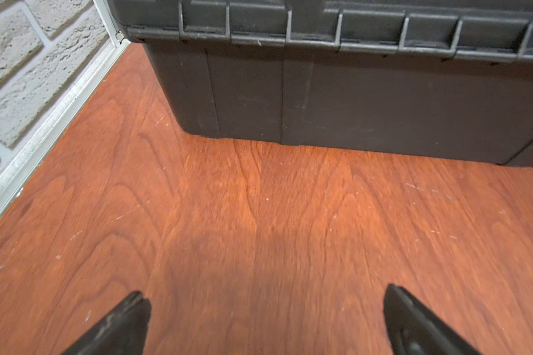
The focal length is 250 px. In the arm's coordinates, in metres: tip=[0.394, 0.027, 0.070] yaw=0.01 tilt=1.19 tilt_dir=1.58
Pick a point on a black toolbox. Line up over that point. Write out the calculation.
Black toolbox: at (433, 42)
Where the gripper would land: (271, 323)
Gap right in the image ~ 0.083 m
Gap up in the image ~ 0.097 m
Image right, in the arm's axes = (cos(yaw), sin(yaw)) = (cos(0.01), sin(0.01)) = (1.000, 0.010)
Image up, in the arm's axes = (-sin(yaw), cos(yaw)) = (-0.010, 1.000)
Move = gap right * image right + gap up * image up = 0.083 * (1.000, 0.010) + 0.097 * (-0.010, 1.000) = (0.082, 0.098) m
New position = tip + move = (0.394, 0.027) + (0.082, 0.098) = (0.476, 0.125) m
Distance to move = sqrt(0.082**2 + 0.098**2) = 0.128 m
Lined up to begin with (within 0.02 m)? 0.128 >= 0.02, so no
